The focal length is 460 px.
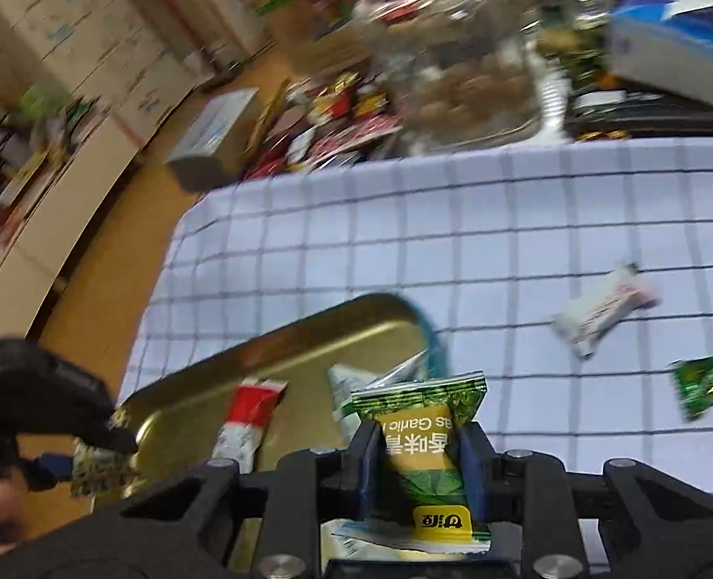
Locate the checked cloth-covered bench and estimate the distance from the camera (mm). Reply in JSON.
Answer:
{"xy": [538, 230], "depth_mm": 299}

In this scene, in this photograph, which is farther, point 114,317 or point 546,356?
point 114,317

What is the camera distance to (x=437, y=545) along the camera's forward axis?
0.367ft

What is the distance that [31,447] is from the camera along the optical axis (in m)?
1.14

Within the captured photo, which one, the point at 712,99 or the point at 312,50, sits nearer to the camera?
the point at 712,99

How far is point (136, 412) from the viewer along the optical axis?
0.39 meters

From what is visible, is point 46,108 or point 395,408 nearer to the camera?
point 395,408

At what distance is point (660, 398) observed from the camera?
0.678 feet

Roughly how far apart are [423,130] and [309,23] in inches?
10.31

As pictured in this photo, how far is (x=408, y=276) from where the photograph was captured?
0.34 meters

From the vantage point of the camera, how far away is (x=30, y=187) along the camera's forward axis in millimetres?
1611

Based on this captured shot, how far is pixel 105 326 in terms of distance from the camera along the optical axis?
1250 millimetres

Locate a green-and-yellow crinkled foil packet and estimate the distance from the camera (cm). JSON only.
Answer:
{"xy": [423, 446], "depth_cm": 12.2}

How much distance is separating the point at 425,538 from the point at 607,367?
0.17 m

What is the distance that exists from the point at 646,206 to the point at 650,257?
0.04m

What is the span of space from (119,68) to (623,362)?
8.220 ft

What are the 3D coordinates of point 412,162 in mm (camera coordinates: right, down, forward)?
(39, -94, 340)

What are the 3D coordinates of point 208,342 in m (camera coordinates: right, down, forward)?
(-0.135, 0.046, 0.410)

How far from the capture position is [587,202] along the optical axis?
284 mm
